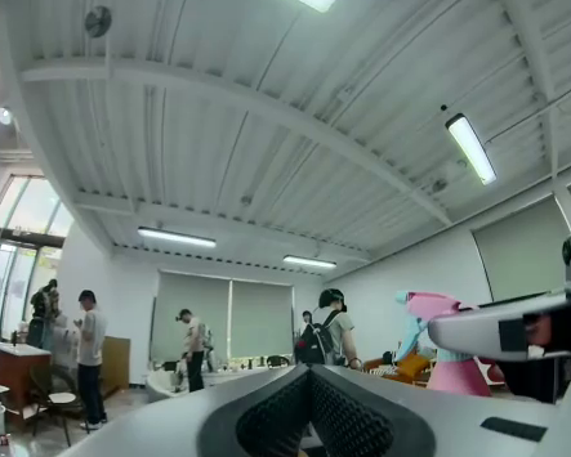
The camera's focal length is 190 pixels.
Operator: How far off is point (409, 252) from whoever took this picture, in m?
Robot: 3.566 m
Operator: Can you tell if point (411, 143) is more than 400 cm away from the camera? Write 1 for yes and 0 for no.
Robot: 0
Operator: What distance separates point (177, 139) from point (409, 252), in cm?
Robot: 428.1 cm
